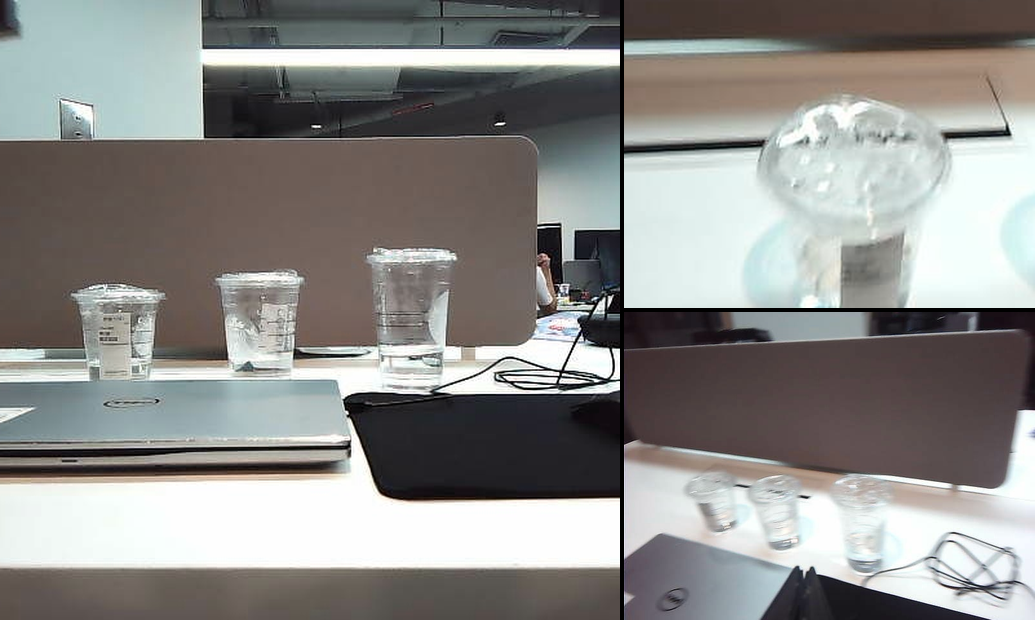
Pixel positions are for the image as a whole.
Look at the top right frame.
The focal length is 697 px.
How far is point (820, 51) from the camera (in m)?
0.658
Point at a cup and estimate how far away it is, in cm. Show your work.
Location: (857, 211)
Edges: (764, 187), (913, 235)
Size in pixels = √((913 − 764)² + (235 − 187)²) = 157 px
Real size ≈ 7.6 cm
Depth = focal length × real size / size in pixels = 697 × 7.6 / 157 = 33.7 cm
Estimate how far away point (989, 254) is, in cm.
44.9
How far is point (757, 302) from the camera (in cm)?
40.6
